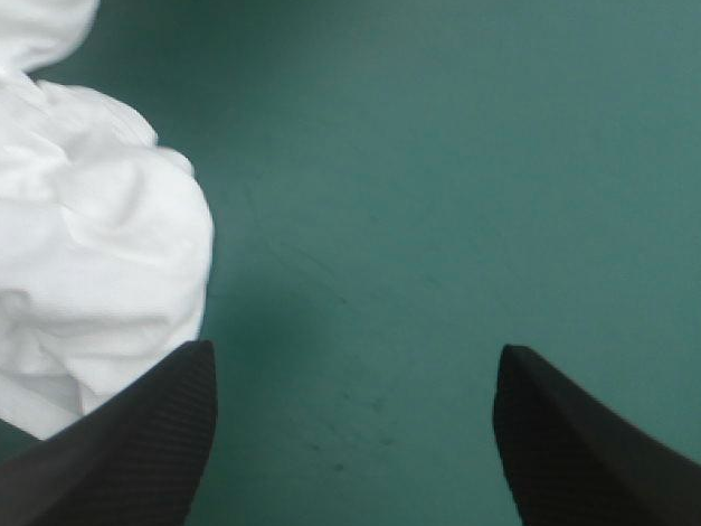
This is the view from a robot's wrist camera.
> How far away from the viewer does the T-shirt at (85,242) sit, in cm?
The camera sees the T-shirt at (85,242) at a depth of 26.4 cm.
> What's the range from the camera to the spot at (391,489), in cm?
The spot at (391,489) sits 34.2 cm from the camera.
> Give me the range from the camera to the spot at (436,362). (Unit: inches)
From the lens, the spot at (436,362) is about 13.8 in away.
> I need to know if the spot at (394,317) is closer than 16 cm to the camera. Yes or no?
no
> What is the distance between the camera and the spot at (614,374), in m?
From the viewpoint of this photo, the spot at (614,374) is 0.375 m away.
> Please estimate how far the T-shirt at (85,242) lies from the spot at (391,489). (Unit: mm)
Taking depth into account, the T-shirt at (85,242) and the spot at (391,489) are 224 mm apart.
